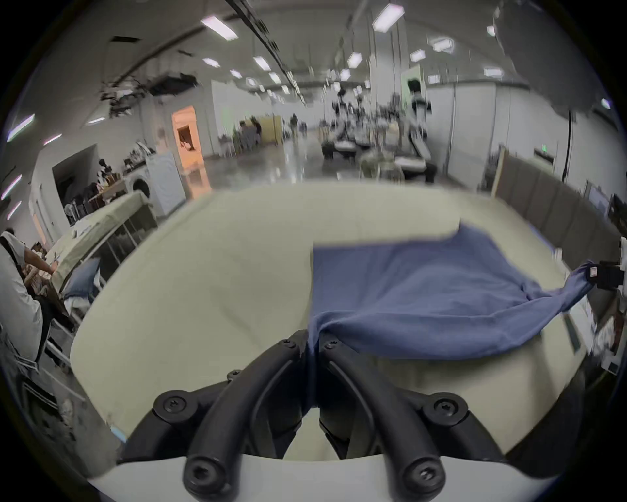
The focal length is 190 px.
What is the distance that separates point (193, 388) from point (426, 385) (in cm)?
37.1

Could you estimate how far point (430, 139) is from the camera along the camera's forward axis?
2.964 metres

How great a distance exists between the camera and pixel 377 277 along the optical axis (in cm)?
36.8

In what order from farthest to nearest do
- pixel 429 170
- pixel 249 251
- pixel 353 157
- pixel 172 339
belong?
1. pixel 353 157
2. pixel 429 170
3. pixel 249 251
4. pixel 172 339

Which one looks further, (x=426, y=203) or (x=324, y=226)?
(x=426, y=203)

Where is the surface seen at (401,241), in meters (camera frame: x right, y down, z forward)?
(0.244, -0.030, 0.478)

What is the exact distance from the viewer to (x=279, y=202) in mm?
740

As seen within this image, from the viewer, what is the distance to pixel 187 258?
476mm

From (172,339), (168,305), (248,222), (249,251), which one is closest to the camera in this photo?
(172,339)

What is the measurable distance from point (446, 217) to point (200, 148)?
796.9cm

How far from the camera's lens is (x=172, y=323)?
0.302 meters

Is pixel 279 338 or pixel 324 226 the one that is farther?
pixel 324 226

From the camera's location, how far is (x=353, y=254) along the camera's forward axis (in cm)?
44.5

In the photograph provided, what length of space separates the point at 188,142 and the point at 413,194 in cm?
809.9

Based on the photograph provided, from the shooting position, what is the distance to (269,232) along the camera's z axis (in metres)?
0.556

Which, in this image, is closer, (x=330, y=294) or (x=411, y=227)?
(x=330, y=294)

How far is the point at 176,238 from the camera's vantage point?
0.578 m

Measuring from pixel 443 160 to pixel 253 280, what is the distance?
3.951 metres

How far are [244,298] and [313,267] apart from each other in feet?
0.543

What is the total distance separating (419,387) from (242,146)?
7.443 m

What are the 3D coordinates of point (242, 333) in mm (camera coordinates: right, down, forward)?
(-126, 145, 295)

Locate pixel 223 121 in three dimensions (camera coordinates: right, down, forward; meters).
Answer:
(-3.417, -4.941, 5.327)

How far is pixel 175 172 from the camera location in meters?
1.998
